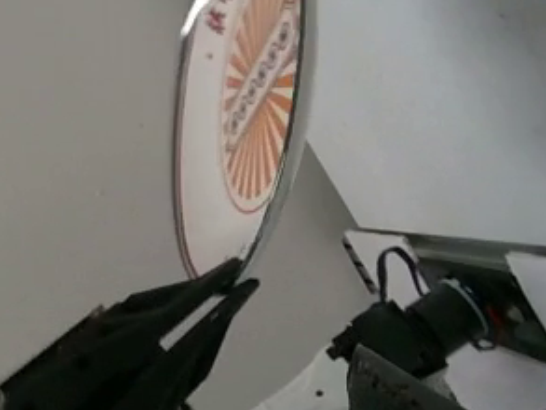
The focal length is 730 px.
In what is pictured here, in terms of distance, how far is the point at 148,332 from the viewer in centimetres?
31.9

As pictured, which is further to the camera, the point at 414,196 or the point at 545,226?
the point at 414,196

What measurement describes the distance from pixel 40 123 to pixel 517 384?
2.126 feet

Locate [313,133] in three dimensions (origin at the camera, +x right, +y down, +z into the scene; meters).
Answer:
(0.046, -0.084, 0.900)

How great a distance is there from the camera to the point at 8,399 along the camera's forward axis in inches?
11.71

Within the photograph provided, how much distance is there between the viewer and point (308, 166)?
1.04 metres

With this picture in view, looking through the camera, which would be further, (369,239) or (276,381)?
(276,381)

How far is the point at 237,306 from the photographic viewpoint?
32.6cm

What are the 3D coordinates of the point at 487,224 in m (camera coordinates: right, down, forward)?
(0.176, 0.018, 0.636)

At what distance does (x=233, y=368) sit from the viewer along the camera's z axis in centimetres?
100.9

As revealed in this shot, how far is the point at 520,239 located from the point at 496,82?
0.15 meters

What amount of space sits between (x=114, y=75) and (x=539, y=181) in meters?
0.61

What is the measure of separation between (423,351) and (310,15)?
456mm

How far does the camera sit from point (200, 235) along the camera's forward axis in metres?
0.41

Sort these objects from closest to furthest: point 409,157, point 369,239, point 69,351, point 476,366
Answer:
point 69,351, point 409,157, point 476,366, point 369,239

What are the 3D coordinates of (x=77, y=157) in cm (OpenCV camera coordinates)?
(-25.9, -6.3, 95.3)

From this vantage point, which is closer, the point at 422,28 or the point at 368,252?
the point at 422,28

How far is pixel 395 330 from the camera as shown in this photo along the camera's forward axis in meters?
0.69

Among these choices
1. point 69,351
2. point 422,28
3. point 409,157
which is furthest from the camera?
point 409,157

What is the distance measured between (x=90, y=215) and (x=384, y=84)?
0.47m

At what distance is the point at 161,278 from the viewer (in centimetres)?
98.1

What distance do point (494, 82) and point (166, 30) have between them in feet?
1.91

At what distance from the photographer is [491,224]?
24.79 inches
